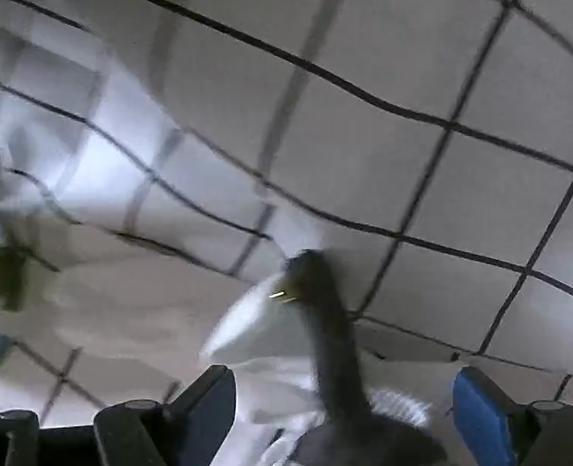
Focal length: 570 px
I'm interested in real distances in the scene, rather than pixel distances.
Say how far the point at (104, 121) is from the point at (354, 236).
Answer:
11.9cm.
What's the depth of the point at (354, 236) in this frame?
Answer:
17.9cm.
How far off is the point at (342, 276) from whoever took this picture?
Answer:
18.6cm.
